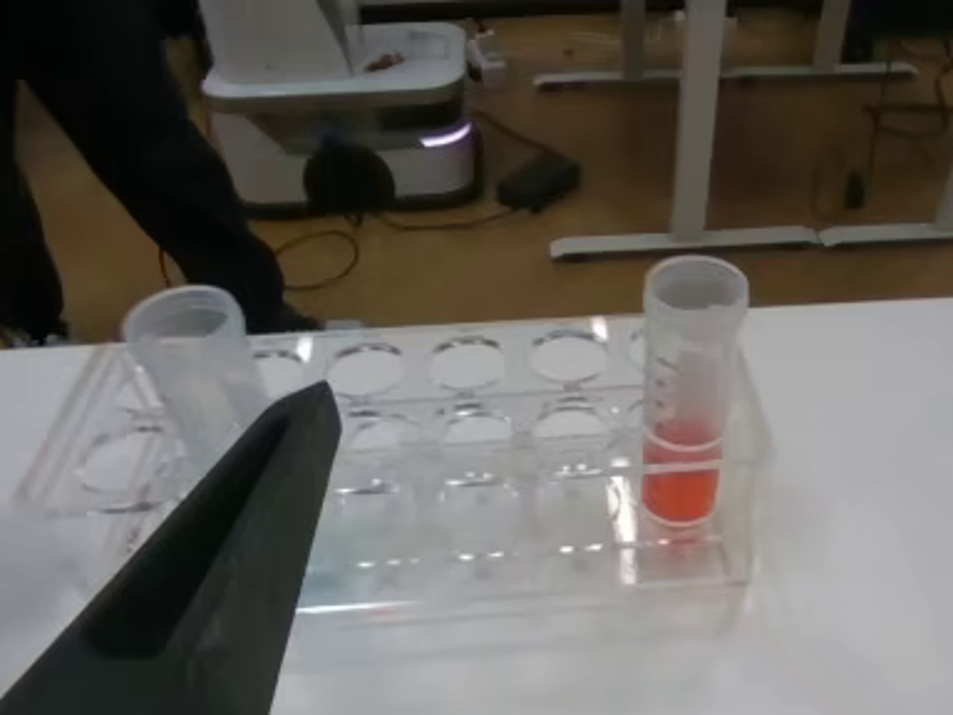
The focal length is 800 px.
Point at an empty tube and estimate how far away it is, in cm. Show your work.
Location: (184, 348)
Endpoints: (159, 394), (247, 343)
Apparent size = √((247 - 159)² + (394 - 343)²) = 102 px
Physical size ≈ 2.8 cm
Distance = focal length × physical size / apparent size = 800 × 2.8 / 102 = 22.0 cm
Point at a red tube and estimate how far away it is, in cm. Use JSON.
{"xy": [691, 408], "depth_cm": 24.9}
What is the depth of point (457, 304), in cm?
163.4
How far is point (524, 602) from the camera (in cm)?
29.7
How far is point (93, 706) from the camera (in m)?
0.077
